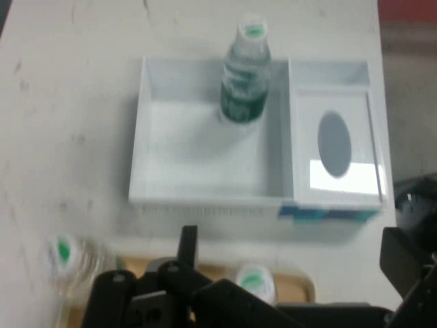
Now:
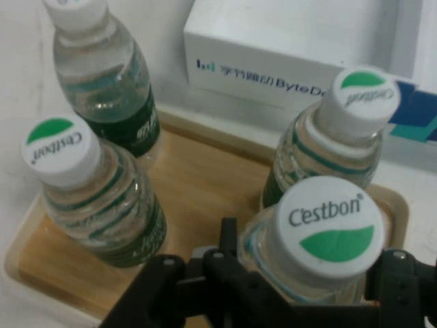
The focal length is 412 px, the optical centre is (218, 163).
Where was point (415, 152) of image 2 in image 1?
[312, 231]
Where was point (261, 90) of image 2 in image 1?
[195, 214]
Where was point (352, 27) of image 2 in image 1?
[250, 140]
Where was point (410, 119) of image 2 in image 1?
[302, 215]
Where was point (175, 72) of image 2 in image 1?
[126, 210]
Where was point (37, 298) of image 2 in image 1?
out of view
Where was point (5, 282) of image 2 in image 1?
out of view
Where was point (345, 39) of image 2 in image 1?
[247, 151]
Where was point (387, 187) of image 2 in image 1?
[298, 265]
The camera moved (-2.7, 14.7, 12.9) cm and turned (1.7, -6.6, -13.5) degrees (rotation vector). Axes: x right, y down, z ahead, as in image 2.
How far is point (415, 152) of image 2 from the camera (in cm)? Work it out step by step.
Same point in image 1: (312, 231)
Lens distortion: small
Without the rotation = (312, 231) rotated by (-1.7, 6.6, 13.5) degrees = (343, 272)
Shift in y = 272 − 152 = 120 px
Pixels from centre = 272 − 163 = 109 px
Depth = (focal length × move down − pixels from centre × move ahead) / shift = (412 × 14.7 − 109 × 12.9) / 120 = (6056.4 − 1406.1) / 120 = 4650.3 / 120 = 38.8 cm
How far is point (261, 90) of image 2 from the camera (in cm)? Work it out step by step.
Same point in image 1: (195, 214)
Lens distortion: small
Without the rotation = (195, 214) rotated by (-1.7, 6.6, 13.5) degrees = (229, 225)
Shift in y = 225 − 90 = 135 px
Pixels from centre = 225 − 163 = 62 px
Depth = (focal length × move down − pixels from centre × move ahead) / shift = (412 × 14.7 − 62 × 12.9) / 135 = (6056.4 − 799.8) / 135 = 5256.6 / 135 = 38.9 cm
